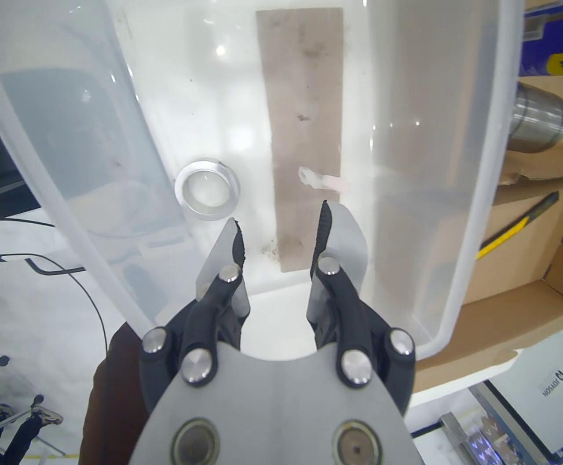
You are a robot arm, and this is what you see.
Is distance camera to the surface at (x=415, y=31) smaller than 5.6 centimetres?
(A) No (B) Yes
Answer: (A) No
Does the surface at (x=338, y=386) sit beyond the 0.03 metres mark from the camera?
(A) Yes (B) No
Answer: (A) Yes
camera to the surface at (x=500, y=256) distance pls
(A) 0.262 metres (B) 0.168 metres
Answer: (A) 0.262 metres
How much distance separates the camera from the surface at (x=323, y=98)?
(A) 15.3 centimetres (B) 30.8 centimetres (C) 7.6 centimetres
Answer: (A) 15.3 centimetres
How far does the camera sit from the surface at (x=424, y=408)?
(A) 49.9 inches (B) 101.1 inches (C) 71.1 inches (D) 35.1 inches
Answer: (B) 101.1 inches
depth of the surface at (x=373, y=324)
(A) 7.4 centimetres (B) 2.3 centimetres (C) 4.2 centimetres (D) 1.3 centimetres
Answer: (A) 7.4 centimetres
